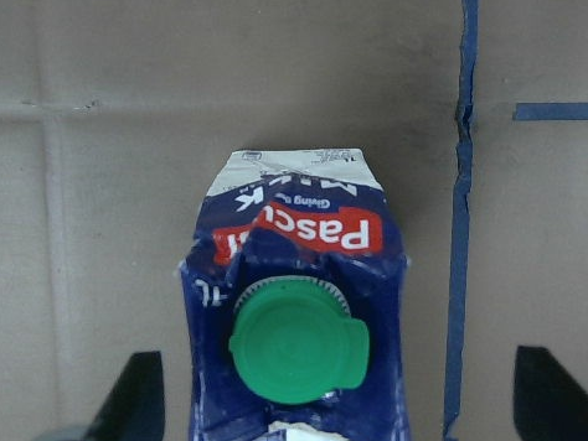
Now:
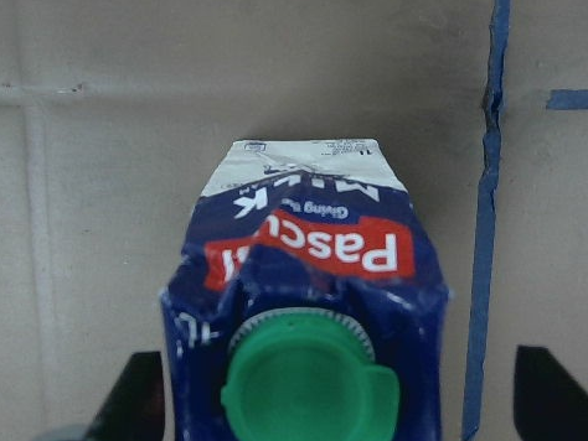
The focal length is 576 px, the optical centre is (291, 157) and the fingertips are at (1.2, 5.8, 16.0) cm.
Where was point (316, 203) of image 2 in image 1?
[304, 197]
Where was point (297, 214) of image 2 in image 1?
[288, 205]
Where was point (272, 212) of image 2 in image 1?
[267, 203]
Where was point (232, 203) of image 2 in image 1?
[234, 200]
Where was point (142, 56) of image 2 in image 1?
[149, 76]
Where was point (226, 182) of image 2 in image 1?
[227, 185]
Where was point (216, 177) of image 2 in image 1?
[218, 181]
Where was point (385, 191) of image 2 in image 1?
[362, 188]
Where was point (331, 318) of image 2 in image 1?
[316, 284]
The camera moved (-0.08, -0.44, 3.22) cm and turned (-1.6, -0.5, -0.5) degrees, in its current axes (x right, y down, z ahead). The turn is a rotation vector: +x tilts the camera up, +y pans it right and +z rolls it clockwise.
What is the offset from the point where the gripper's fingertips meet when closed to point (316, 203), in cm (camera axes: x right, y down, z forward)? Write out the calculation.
Match in image 1: (304, 197)
Lens distortion: small
With the camera's turn undone = (304, 197) rotated by (1.6, 0.5, 0.5) degrees = (309, 181)
Shift in y = 181 - 203 = -22 px
Pixels from centre = 181 - 157 = 24 px
Depth = (focal length * move down - pixels from centre * move ahead) / shift = (576 * (-0.44) - 24 * 3.22) / (-22) = (-253.44 - 77.28) / (-22) = -330.72 / (-22) = 15.0 cm
Right of the camera = (x - centre x) * depth / focal length = (316 - 291) * 15.0 / 576 = 0.7 cm
Down from the camera = (y - centre y) * depth / focal length = (203 - 157) * 15.0 / 576 = 1.2 cm
From the fingertips = (right, down, depth) - fingertips = (0.7, 1.2, 15.0) - (1.2, 5.8, 16.0) = (-0.5, -4.6, -1.0) cm
Between the fingers? no
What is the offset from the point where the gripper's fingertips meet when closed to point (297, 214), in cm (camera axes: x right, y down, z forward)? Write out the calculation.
Match in image 1: (288, 205)
Lens distortion: small
With the camera's turn undone = (288, 205) rotated by (1.6, 0.5, 0.5) degrees = (293, 189)
Shift in y = 189 - 214 = -25 px
Pixels from centre = 189 - 157 = 32 px
Depth = (focal length * move down - pixels from centre * move ahead) / shift = (576 * (-0.44) - 32 * 3.22) / (-25) = (-253.44 - 103.04) / (-25) = -356.48 / (-25) = 14.3 cm
Right of the camera = (x - centre x) * depth / focal length = (297 - 291) * 14.3 / 576 = 0.1 cm
Down from the camera = (y - centre y) * depth / focal length = (214 - 157) * 14.3 / 576 = 1.4 cm
From the fingertips = (right, down, depth) - fingertips = (0.1, 1.4, 14.3) - (1.2, 5.8, 16.0) = (-1.1, -4.4, -1.7) cm
Between the fingers? no
